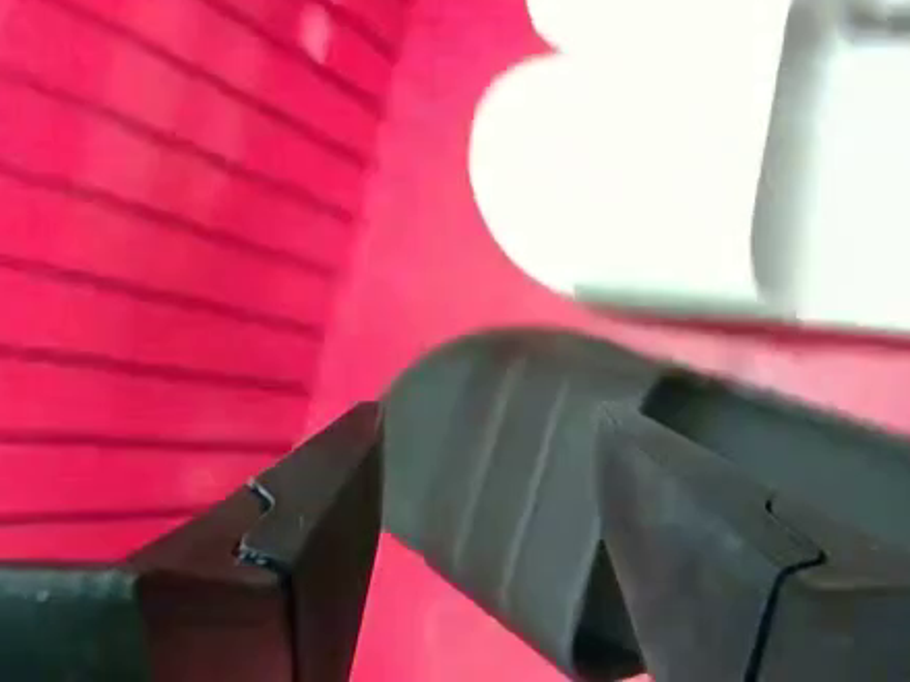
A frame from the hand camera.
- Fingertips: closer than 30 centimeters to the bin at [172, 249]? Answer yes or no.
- yes
